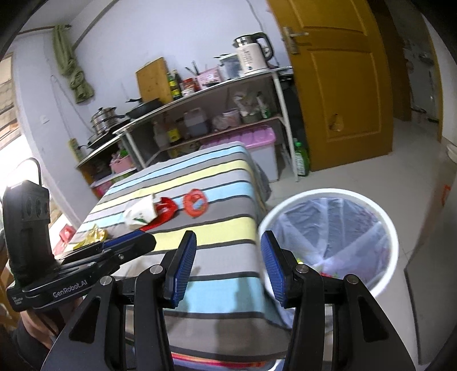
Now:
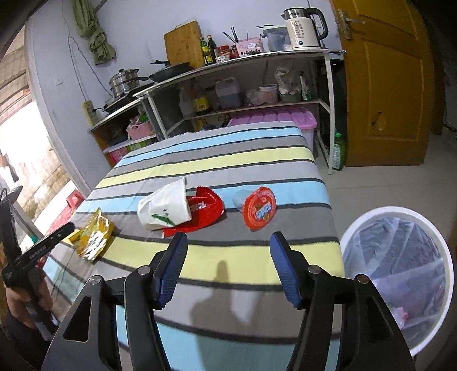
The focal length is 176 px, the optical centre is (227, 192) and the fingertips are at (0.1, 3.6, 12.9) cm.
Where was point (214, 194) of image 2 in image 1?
[171, 201]
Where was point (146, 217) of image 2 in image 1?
[129, 220]
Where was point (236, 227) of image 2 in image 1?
[184, 218]
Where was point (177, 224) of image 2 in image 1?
[149, 222]
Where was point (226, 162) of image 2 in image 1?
[183, 180]
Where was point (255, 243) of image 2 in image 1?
[194, 225]
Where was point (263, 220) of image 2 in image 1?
[199, 210]
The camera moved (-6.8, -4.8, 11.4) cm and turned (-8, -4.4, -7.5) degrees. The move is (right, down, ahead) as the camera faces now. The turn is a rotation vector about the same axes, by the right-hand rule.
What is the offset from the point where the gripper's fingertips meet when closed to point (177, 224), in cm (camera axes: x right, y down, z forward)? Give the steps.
Same point in image 1: (149, 222)
Lens distortion: small
With the camera's turn undone = (149, 222) rotated by (8, 4.4, 7.5) degrees = (164, 188)
Parallax in y = 188 - 224 = -36 px
Pixels from centre = 188 - 192 = -4 px
Depth = (focal length * move down - pixels from centre * move ahead) / parallax = (176 * (-4.8) - (-4) * 11.4) / (-36) = (-844.8 - (-45.6)) / (-36) = -799.2 / (-36) = 22.2 cm
Right of the camera ≈ -6.5 cm
Down from the camera ≈ 4.2 cm
Offset = (right, down, depth) - fingertips = (-6.5, 4.2, 22.2) - (0.1, 3.6, 12.9) = (-6.6, 0.6, 9.3) cm
Between the fingers? no
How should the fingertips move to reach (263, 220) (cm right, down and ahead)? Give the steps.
Same point in image 1: (199, 210)
Lens distortion: small
With the camera's turn undone = (199, 210) rotated by (8, 4.4, 7.5) degrees = (212, 182)
Parallax in x = 212 - 263 = -51 px
Pixels from centre = 212 - 227 = -15 px
Depth = (focal length * move right - pixels from centre * move ahead) / parallax = (176 * (-6.8) - (-15) * 11.4) / (-51) = (-1196.8 - (-171)) / (-51) = -1025.8 / (-51) = 20.1 cm
Right of the camera ≈ 4.3 cm
Down from the camera ≈ 3.3 cm
Offset = (right, down, depth) - fingertips = (4.3, 3.3, 20.1) - (0.1, 3.6, 12.9) = (4.2, -0.3, 7.2) cm
Between the fingers? no
